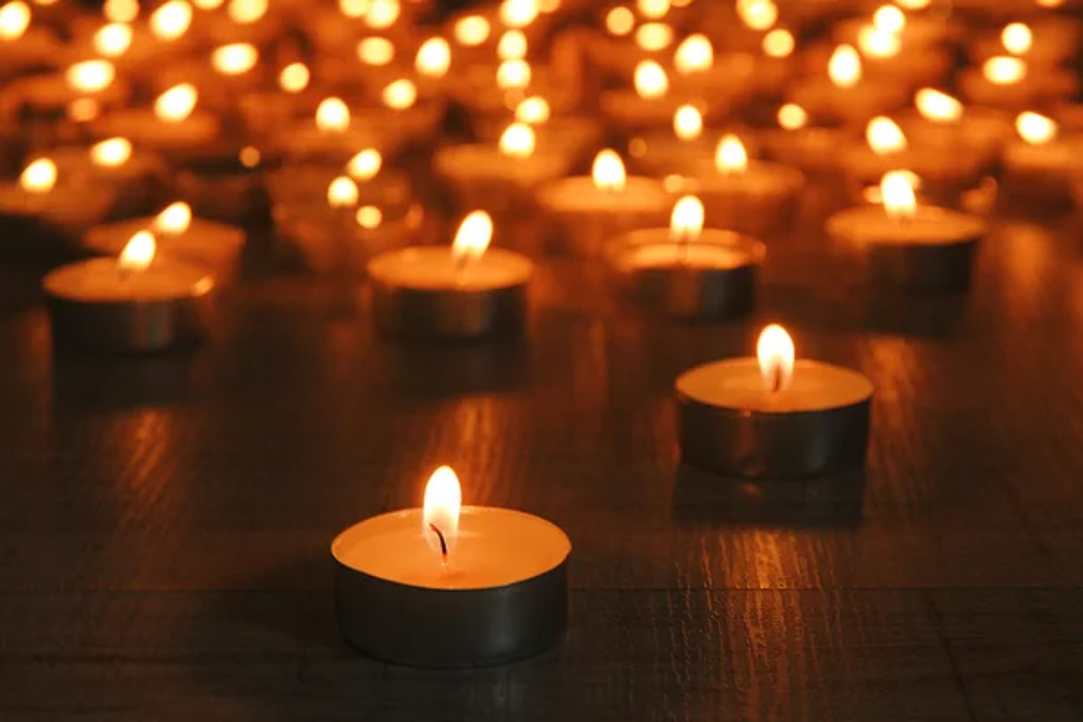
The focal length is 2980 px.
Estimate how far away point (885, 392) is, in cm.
63.1
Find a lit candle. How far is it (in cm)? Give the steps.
Location: (452, 582)
Edge pixels: (336, 582), (567, 583)
Size in the image = sqrt((567 - 336)^2 + (583 - 582)^2) = 231 px
Real size: about 3.7 cm
Depth = focal length * real size / size in the image = 2980 * 3.7 / 231 = 47.7 cm
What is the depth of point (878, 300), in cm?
71.9
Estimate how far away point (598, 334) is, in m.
0.683
